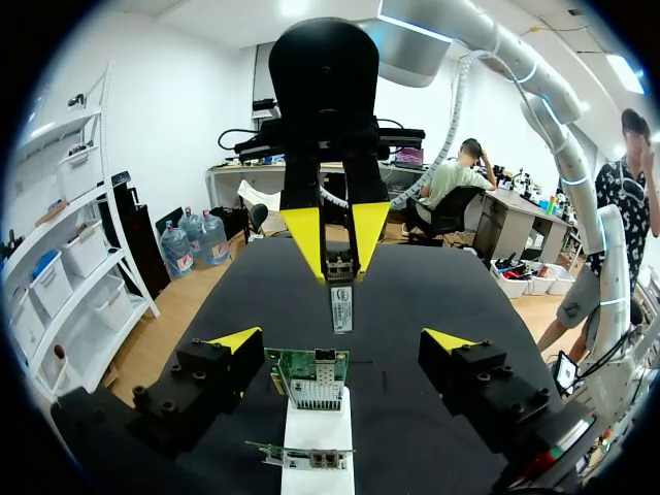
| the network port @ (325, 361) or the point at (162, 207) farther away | the point at (162, 207) |
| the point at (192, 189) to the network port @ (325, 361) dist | 8.7 ft |
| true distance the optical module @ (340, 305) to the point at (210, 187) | 9.5 ft |
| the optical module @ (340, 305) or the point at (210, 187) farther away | the point at (210, 187) |
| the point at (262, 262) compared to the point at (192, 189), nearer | the point at (262, 262) |
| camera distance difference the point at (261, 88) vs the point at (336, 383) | 7.1 ft |
